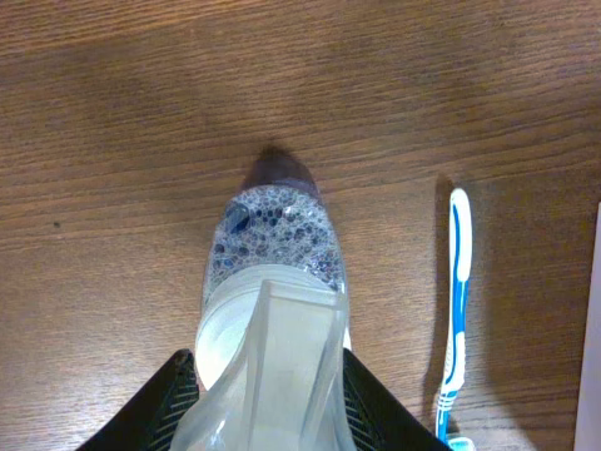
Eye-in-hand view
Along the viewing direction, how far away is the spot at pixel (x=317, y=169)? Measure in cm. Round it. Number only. 22
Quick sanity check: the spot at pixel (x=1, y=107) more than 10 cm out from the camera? yes
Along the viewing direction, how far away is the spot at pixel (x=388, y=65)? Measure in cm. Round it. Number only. 21
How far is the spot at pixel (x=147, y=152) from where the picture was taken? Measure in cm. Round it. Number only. 22
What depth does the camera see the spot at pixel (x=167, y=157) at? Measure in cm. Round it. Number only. 22
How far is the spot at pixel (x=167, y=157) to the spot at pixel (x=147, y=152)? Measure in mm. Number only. 11
